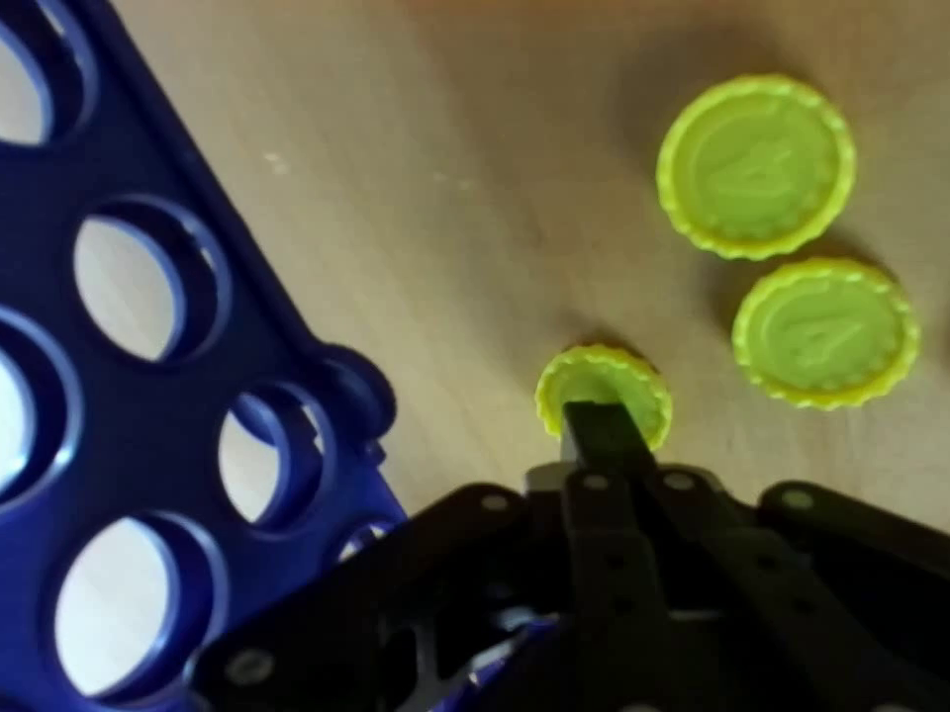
A crop window starts centred on the image; to move it farther from the yellow circle at pixel x=757, y=154, should it slide right or left?
[A] left [B] right
[A]
Cropping away the half of the image without the yellow circle at pixel x=757, y=154, which half would be kept, right or left?
[A] right [B] left
[A]
